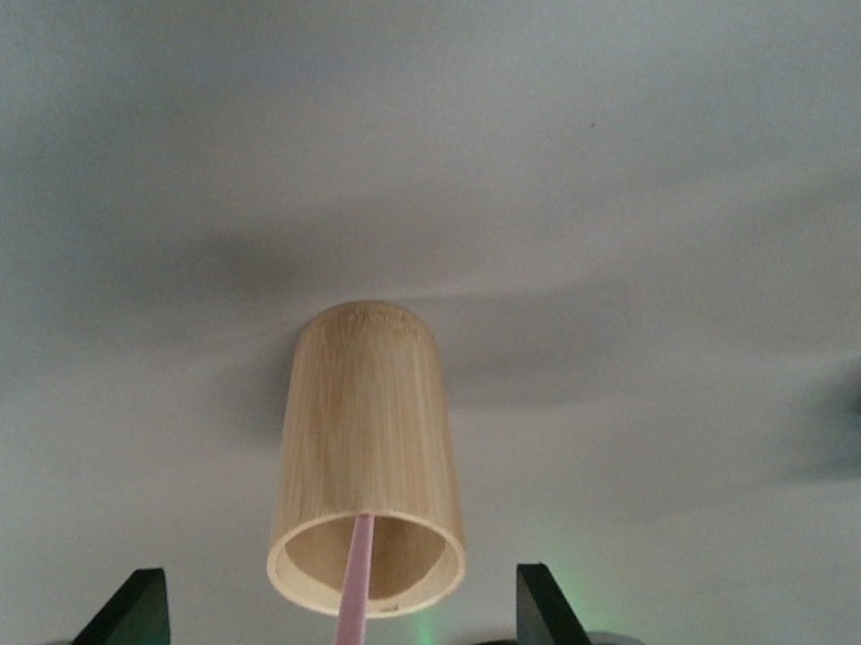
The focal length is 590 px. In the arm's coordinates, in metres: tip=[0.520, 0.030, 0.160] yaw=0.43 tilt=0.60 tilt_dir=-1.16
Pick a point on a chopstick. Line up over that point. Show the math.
Chopstick: pixel (358, 570)
Going straight down, the gripper lands at: (345, 573)
Error right in the image ~ 0.003 m
Error up in the image ~ -0.016 m
Image right, in the arm's axes = (cos(yaw), sin(yaw)) = (cos(0.43), sin(0.43)) = (0.909, 0.417)
Image up, in the arm's axes = (-sin(yaw), cos(yaw)) = (-0.417, 0.909)
Move = error right * image right + error up * image up = 0.003 * (0.909, 0.417) + (-0.016) * (-0.417, 0.909) = (0.009, -0.013) m
Goal = tip + move = (0.520, 0.030) + (0.009, -0.013) = (0.529, 0.017) m
Distance to move = sqrt(0.009**2 + (-0.013)**2) = 0.016 m
Lined up to begin with (within 0.02 m)? 0.016 < 0.02, so yes
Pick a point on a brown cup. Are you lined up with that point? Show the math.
Brown cup: pixel (364, 434)
Going straight down, the gripper lands at: (345, 573)
Error right in the image ~ 0.003 m
Error up in the image ~ -0.025 m (measured parallel to the ground, though from here the point appears above the landing spot)
Image right, in the arm's axes = (cos(yaw), sin(yaw)) = (cos(0.43), sin(0.43)) = (0.909, 0.417)
Image up, in the arm's axes = (-sin(yaw), cos(yaw)) = (-0.417, 0.909)
Move = error right * image right + error up * image up = 0.003 * (0.909, 0.417) + (-0.025) * (-0.417, 0.909) = (0.013, -0.021) m
Goal = tip + move = (0.520, 0.030) + (0.013, -0.021) = (0.533, 0.009) m
Distance to move = sqrt(0.013**2 + (-0.021)**2) = 0.025 m
Lined up (within 0.02 m)? 0.025 >= 0.02, so no
